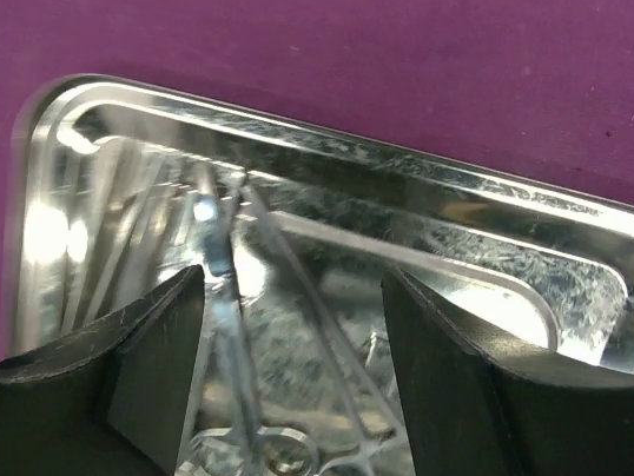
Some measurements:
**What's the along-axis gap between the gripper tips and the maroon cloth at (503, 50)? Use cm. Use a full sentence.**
In the gripper's forward direction, the gap from the tips to the maroon cloth at (503, 50) measures 5.2cm.

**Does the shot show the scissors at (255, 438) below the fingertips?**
Yes.

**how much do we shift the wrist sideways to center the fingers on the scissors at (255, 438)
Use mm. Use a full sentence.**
The side-to-side move that centers the gripper on the scissors at (255, 438) is 16mm left.

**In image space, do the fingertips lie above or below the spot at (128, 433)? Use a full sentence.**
The fingertips appear above the spot at (128, 433) in the picture.

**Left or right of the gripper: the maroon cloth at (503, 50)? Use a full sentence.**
For alignment with the maroon cloth at (503, 50), the direction of travel is right.

